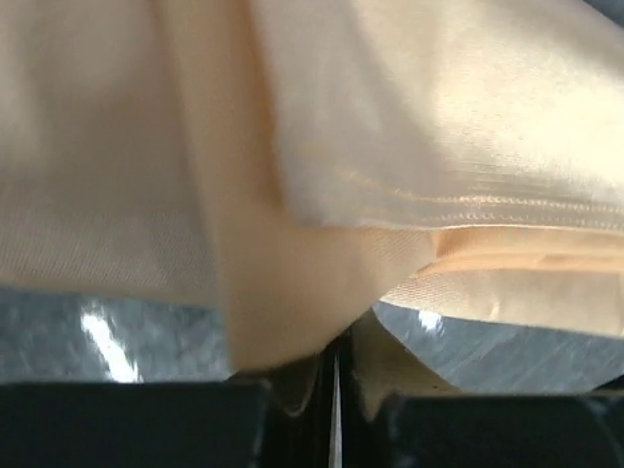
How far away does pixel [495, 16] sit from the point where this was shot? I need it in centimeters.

Roughly 11.5 centimeters

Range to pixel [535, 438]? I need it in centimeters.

Roughly 3.2 centimeters

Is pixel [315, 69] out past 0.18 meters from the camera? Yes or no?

No

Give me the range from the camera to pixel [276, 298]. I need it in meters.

Roughly 0.123 meters

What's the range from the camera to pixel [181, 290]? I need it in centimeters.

Roughly 12.5 centimeters

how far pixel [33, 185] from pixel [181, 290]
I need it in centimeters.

Roughly 3.9 centimeters

